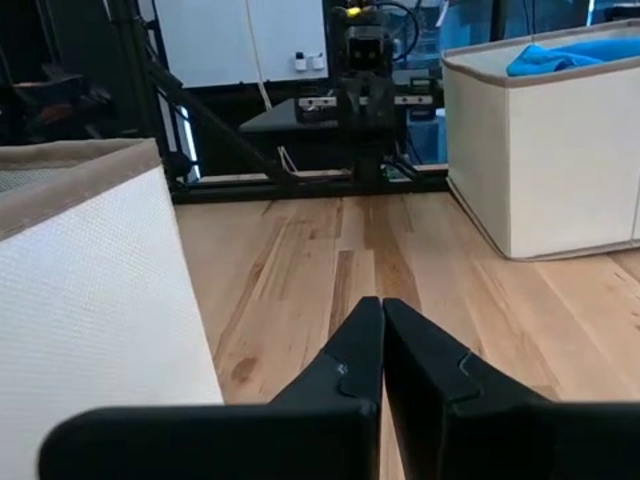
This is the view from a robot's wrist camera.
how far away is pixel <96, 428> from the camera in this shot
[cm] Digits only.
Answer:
3.6
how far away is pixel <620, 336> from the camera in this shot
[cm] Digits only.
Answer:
34.8
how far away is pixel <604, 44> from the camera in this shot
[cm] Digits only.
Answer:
48.9
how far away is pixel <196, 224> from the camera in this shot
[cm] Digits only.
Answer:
70.0
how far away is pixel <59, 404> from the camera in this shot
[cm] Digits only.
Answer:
14.7
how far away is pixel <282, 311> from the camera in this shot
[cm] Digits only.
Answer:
43.8
